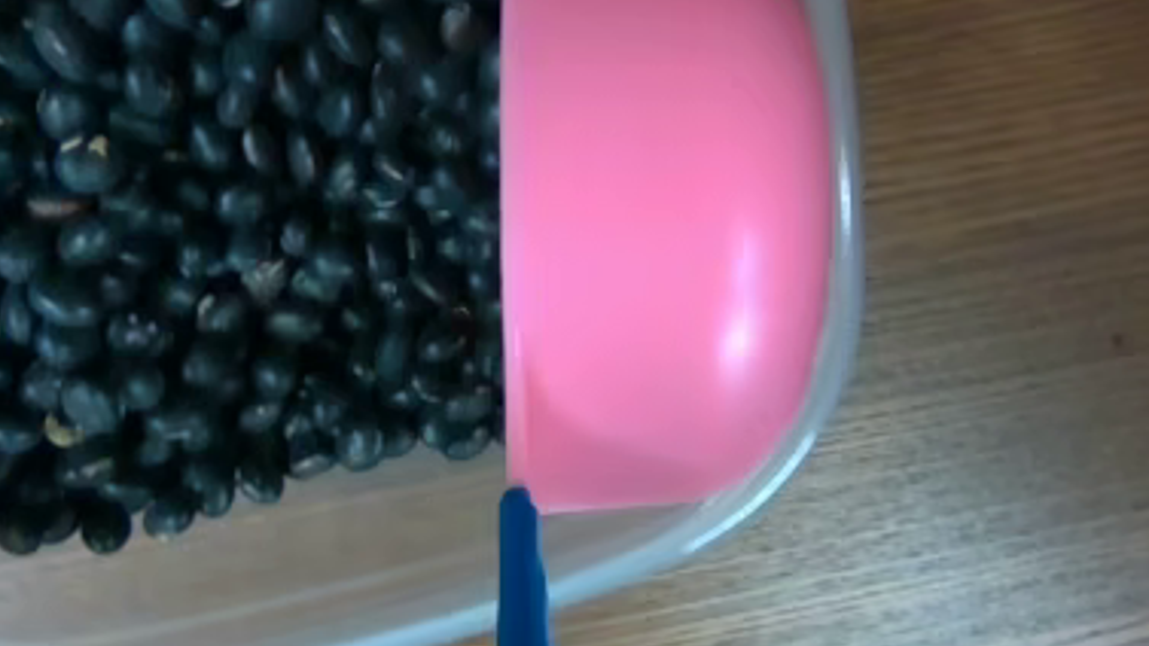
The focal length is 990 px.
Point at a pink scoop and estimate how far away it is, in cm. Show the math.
Position in the image: (665, 175)
Endpoints: (505, 210), (831, 205)
Size in the image = √((831 - 505)² + (210 - 205)²) = 326 px
Physical size ≈ 3.9 cm
Depth = focal length × physical size / size in the image = 990 × 3.9 / 326 = 11.8 cm
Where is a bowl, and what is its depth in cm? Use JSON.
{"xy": [336, 583], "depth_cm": 22.4}
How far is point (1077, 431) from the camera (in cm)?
25.0
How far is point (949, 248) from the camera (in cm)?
22.6
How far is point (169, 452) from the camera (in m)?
0.169
